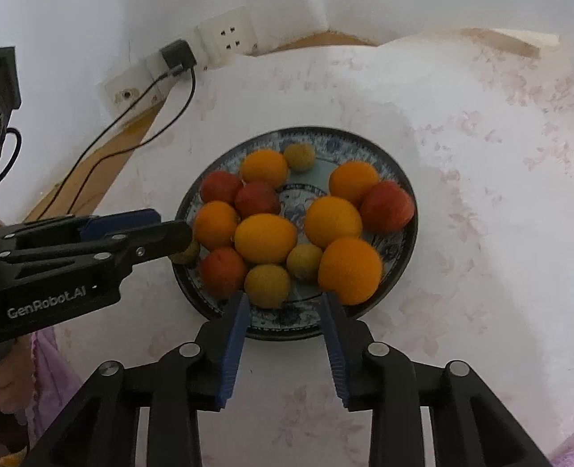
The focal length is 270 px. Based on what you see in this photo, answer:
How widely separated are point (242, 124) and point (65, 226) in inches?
8.47

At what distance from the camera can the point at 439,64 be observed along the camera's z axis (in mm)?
242

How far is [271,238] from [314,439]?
121 millimetres

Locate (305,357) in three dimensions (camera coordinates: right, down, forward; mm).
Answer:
(11, 73, 149)

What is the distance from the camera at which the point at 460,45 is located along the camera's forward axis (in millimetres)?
205

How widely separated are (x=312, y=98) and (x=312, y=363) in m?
0.268

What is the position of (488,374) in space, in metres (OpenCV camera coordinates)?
(0.119, 0.084, 0.113)

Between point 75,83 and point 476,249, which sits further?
point 75,83

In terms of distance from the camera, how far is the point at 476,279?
0.477ft

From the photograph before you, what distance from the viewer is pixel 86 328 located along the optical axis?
0.627 feet

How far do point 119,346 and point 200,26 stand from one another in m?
0.433

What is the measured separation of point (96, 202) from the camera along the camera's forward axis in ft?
0.943

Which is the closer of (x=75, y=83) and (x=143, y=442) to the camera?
(x=143, y=442)

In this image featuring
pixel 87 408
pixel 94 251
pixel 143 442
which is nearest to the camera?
pixel 87 408

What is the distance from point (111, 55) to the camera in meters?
0.284

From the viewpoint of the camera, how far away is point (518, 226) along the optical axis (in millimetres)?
153

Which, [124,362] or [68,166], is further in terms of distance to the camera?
[68,166]

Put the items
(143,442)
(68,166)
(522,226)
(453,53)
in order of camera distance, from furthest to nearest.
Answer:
(68,166), (453,53), (522,226), (143,442)

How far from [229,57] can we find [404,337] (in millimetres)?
448

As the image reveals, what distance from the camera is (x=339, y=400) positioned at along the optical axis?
0.131 m

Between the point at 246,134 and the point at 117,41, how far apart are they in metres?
0.276

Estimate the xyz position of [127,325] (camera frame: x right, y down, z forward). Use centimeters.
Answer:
(-12.8, 7.4, 18.4)

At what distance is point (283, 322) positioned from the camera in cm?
15.2
